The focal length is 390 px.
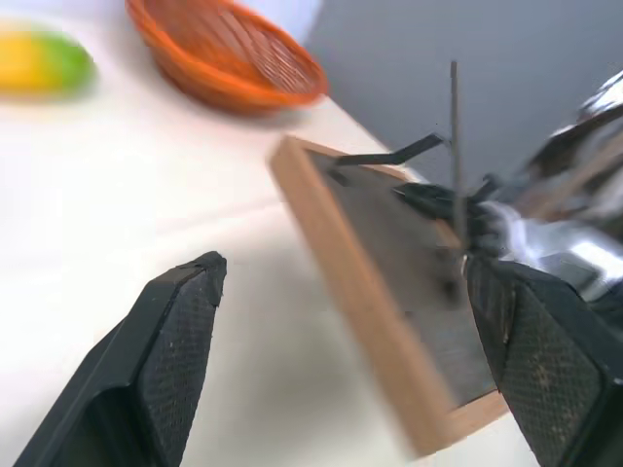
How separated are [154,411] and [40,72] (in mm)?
396

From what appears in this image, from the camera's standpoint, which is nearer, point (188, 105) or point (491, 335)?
point (491, 335)

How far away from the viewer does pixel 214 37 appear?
61.8 cm

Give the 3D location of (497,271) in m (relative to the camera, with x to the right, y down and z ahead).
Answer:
(0.043, 0.008, 0.086)

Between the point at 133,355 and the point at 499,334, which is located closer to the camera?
the point at 133,355

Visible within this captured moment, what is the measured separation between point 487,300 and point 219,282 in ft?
0.219

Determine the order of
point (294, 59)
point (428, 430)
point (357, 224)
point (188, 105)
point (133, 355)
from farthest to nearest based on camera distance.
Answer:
point (294, 59), point (188, 105), point (357, 224), point (428, 430), point (133, 355)

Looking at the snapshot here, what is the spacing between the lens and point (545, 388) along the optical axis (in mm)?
67

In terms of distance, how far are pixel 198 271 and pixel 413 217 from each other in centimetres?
18.2

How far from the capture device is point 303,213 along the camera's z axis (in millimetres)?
188

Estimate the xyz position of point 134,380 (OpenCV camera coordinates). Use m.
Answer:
(-0.026, 0.022, 0.057)

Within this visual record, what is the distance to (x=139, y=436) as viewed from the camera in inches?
2.38

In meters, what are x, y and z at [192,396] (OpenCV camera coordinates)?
(-0.024, 0.033, 0.079)

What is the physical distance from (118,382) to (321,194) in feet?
0.445

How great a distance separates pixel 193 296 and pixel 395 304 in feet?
0.303

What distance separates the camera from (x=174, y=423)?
6.9 cm

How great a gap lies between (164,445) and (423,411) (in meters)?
0.093

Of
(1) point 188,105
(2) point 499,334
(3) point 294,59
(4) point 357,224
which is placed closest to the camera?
(2) point 499,334

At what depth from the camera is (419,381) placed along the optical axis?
0.131 meters

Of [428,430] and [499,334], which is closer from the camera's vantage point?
[499,334]

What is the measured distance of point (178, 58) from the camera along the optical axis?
0.417 m

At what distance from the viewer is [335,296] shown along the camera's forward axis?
6.53 inches

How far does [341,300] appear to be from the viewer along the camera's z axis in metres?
0.163
